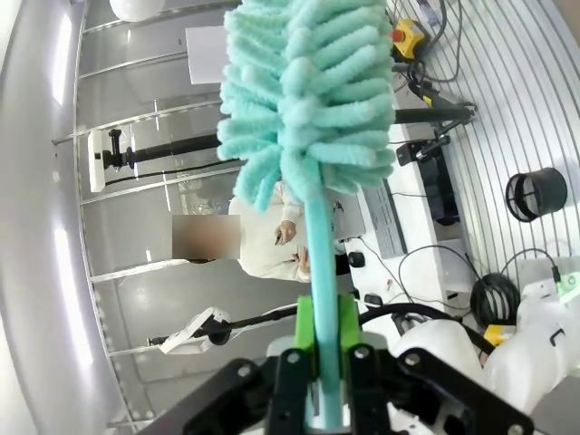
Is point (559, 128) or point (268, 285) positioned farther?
point (268, 285)

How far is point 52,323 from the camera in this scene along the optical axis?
5.708 feet

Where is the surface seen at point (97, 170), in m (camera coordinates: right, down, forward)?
(-0.223, -0.067, 0.350)

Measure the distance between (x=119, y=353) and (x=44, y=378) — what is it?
0.726 m

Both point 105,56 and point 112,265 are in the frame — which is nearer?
point 112,265

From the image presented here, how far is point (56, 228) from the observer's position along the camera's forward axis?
2056mm

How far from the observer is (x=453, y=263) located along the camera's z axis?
684mm

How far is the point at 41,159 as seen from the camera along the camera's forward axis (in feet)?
6.442

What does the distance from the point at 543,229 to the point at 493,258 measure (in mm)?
168

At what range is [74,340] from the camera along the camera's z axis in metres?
1.941

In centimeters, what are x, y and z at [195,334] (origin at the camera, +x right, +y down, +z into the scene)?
(-30.2, 37.2, 106.8)

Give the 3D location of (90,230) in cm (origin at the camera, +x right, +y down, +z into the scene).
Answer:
(-151.6, 3.2, 229.7)

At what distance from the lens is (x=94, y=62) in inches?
101.07

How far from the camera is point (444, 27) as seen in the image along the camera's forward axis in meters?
0.582

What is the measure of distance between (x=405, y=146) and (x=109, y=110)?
2704 mm

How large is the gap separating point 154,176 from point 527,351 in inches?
101.27

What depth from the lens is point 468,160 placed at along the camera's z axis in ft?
2.070

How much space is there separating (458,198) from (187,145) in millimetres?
609

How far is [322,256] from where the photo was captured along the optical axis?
0.392 ft

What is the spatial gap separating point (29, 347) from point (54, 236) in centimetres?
88.4

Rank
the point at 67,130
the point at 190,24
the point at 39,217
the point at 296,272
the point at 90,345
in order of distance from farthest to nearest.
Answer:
the point at 190,24 > the point at 67,130 > the point at 90,345 > the point at 39,217 > the point at 296,272

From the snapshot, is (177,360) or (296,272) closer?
(296,272)

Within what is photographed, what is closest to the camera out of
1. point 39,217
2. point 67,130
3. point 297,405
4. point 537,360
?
point 297,405
